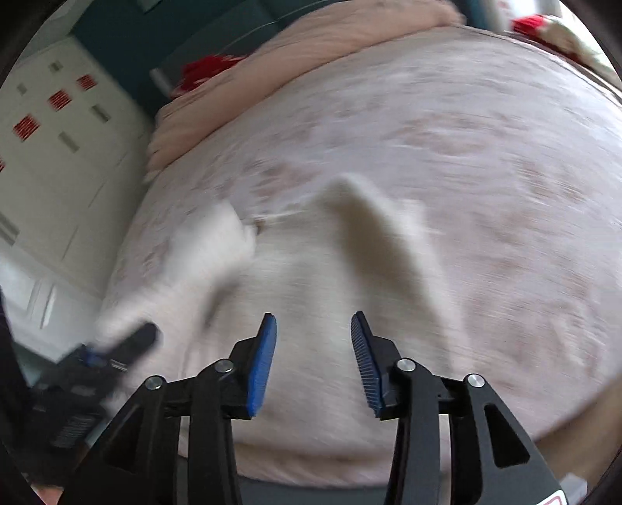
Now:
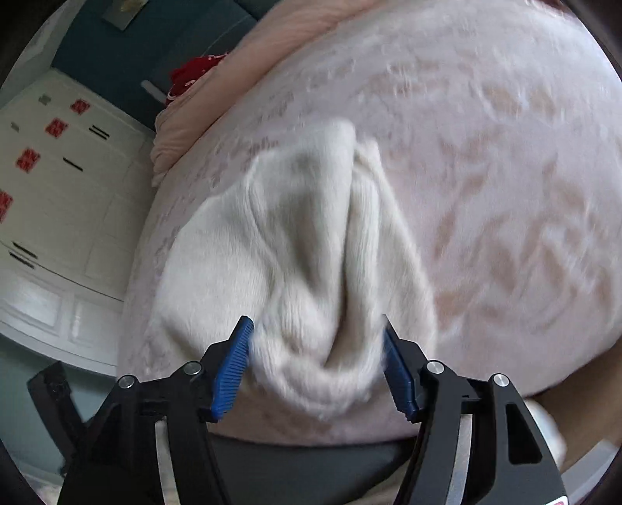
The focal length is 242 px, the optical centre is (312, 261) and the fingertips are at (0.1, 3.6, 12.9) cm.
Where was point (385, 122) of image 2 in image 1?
[421, 178]
